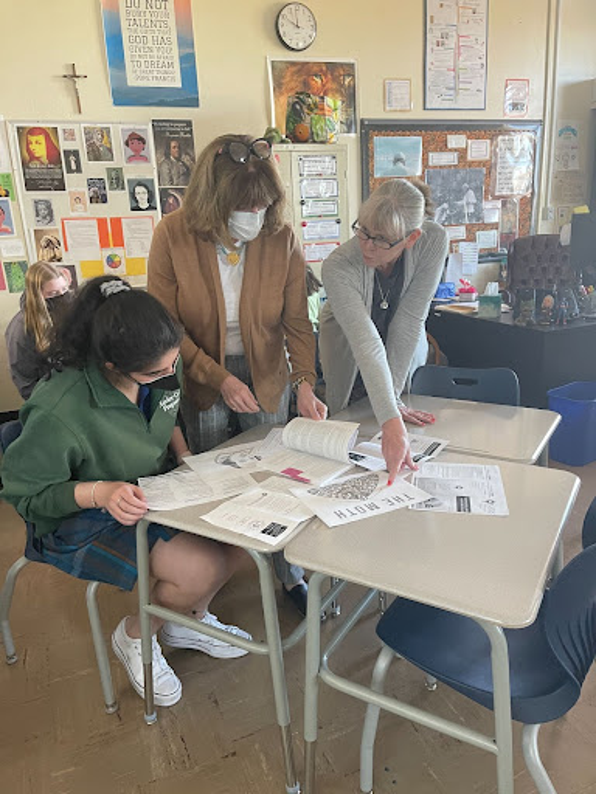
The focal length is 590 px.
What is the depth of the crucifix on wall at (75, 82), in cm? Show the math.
Edge pixels: (64, 71), (82, 113)
Real size ≈ 25.9 cm
Apparent size = sqrt((82 - 64)^2 + (113 - 71)^2) = 46 px
Depth = focal length * real size / apparent size = 590 * 25.9 / 46 = 332.2 cm
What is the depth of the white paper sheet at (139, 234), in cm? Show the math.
Edge pixels: (137, 216), (137, 257)
Real size ≈ 25.5 cm
Apparent size = 257 - 216 = 41 px
Depth = focal length * real size / apparent size = 590 * 25.5 / 41 = 367.0 cm
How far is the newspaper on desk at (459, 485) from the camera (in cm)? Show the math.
Edge pixels: (412, 484), (504, 490)
Real size ≈ 20.5 cm
Apparent size = sqrt((504 - 412)^2 + (490 - 484)^2) = 92 px
Depth = focal length * real size / apparent size = 590 * 20.5 / 92 = 131.5 cm
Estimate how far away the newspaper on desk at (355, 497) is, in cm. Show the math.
Edge pixels: (297, 493), (429, 498)
Real size ≈ 28.7 cm
Apparent size = sqrt((429 - 297)^2 + (498 - 493)^2) = 132 px
Depth = focal length * real size / apparent size = 590 * 28.7 / 132 = 128.3 cm
